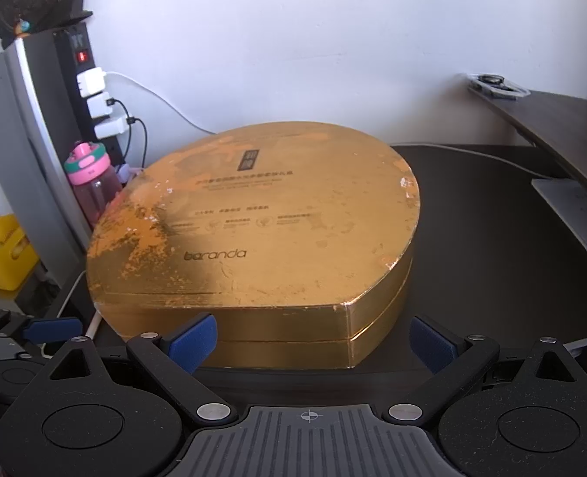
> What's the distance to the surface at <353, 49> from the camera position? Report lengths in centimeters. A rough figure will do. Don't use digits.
fifty centimetres
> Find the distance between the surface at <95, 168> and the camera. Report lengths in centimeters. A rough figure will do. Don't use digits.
thirty-nine centimetres
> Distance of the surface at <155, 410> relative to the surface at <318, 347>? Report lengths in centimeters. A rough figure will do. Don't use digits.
twenty centimetres
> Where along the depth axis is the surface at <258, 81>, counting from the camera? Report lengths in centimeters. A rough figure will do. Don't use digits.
fifty-six centimetres
